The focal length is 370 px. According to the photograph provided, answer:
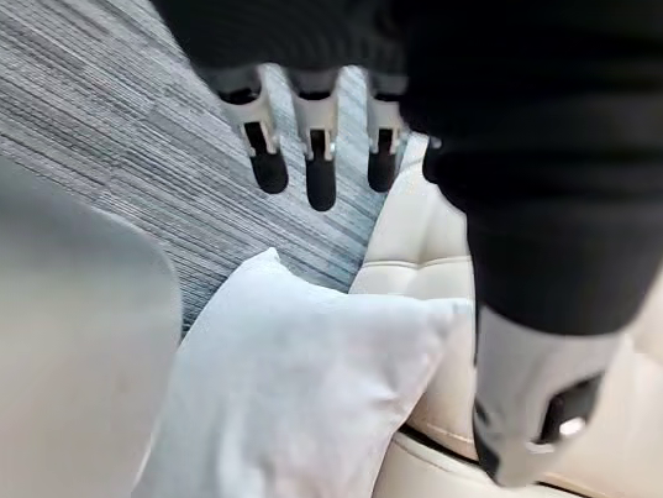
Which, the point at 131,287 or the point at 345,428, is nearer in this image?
the point at 131,287

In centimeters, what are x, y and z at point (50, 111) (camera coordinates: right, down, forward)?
(-37.5, -18.3, 53.9)

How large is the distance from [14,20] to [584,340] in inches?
28.65

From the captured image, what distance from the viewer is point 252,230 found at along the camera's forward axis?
66.3cm

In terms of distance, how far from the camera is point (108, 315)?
22.3 centimetres

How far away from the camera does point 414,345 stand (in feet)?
1.133

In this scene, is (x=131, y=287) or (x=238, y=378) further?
(x=238, y=378)

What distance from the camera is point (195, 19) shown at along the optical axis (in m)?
0.071

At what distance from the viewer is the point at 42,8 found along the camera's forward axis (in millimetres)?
545

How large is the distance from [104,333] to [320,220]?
0.534 meters

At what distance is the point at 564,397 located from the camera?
0.064 metres

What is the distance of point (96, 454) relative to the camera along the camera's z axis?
21.2 cm

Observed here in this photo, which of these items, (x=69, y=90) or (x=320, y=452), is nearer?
(x=320, y=452)

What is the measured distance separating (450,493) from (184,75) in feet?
2.231

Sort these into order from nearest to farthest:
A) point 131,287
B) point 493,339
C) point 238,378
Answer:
point 493,339, point 131,287, point 238,378

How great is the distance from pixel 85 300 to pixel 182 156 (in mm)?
446

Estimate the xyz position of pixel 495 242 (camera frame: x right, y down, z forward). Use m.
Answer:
(0.027, -0.001, 0.058)

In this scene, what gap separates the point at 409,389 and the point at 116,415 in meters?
0.227

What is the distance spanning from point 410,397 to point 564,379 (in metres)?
0.294

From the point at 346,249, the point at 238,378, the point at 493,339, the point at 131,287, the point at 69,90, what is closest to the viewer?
the point at 493,339

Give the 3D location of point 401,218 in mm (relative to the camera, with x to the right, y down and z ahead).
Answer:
(135, -59, 703)

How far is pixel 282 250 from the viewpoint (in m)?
0.687

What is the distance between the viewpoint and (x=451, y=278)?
0.488 metres
